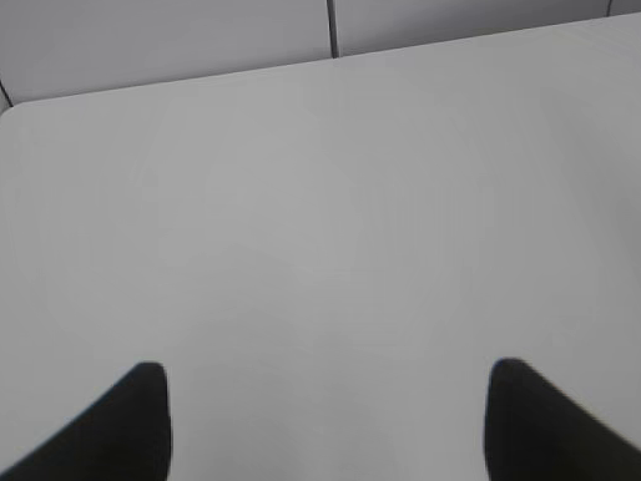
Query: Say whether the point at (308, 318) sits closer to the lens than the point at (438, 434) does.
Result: nope
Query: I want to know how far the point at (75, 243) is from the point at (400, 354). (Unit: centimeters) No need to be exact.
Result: approximately 25 cm
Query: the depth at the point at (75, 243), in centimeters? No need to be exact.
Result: approximately 45 cm
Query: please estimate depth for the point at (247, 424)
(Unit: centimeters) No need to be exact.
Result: approximately 34 cm
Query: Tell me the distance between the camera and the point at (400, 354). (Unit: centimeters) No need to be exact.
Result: approximately 36 cm
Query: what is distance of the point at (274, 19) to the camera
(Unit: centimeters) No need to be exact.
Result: approximately 61 cm
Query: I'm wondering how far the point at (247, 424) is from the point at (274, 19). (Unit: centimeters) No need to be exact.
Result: approximately 42 cm
